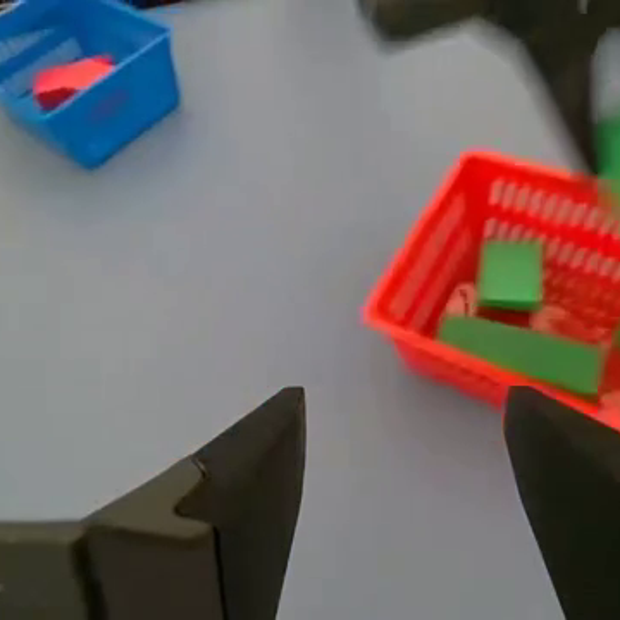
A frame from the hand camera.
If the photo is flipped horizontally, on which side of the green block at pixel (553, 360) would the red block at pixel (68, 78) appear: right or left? right
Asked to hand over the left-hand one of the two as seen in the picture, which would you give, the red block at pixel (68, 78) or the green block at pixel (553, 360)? the red block
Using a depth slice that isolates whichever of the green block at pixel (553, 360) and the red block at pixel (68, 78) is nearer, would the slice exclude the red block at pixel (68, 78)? yes
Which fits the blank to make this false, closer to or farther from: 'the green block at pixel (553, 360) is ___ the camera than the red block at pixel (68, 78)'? farther from
